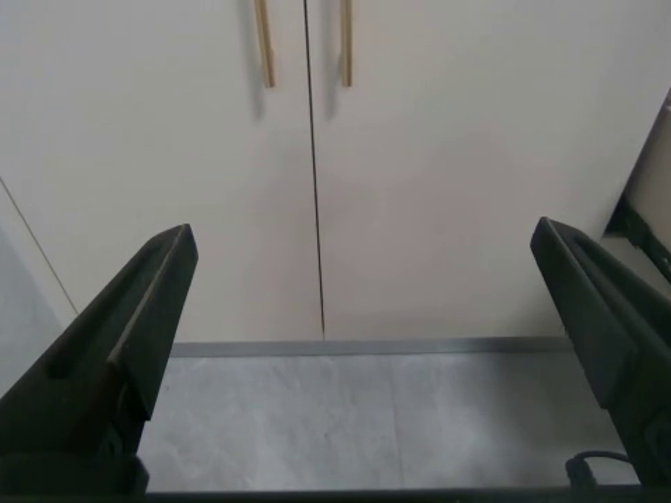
Query: How much more distant than the surface at 123,45 is the surface at 559,390? Round it.
Result: It's 34 centimetres deeper.
Query: How much more distant than the surface at 425,186 is the surface at 478,397? Round it.
Result: It's 22 centimetres deeper.
Query: How much more distant than the surface at 130,134 is the surface at 269,472? Round it.
Result: It's 18 centimetres deeper.
Query: So how far away from us is the cabinet doors at 448,140 in this picture? Round it.
Result: The camera is 54 centimetres from the cabinet doors at 448,140.
Query: how far away is the cabinet doors at 448,140 from the surface at 269,472
Round it.
Result: Around 56 centimetres, point to point.
